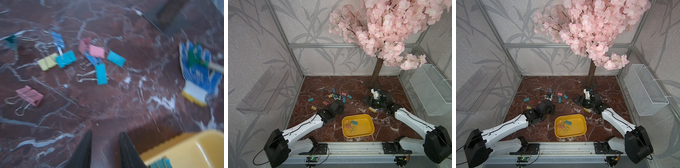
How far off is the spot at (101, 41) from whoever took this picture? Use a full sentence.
The camera is separated from the spot at (101, 41) by 31.3 cm.

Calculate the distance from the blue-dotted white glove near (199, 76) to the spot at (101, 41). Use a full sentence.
The distance separating the blue-dotted white glove near (199, 76) and the spot at (101, 41) is roughly 33.2 cm.

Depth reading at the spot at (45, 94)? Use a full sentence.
Relative to the camera, the spot at (45, 94) sits at a depth of 22.6 cm.

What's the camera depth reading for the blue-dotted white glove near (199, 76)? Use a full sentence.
The z-distance from the camera to the blue-dotted white glove near (199, 76) is 32.4 cm.

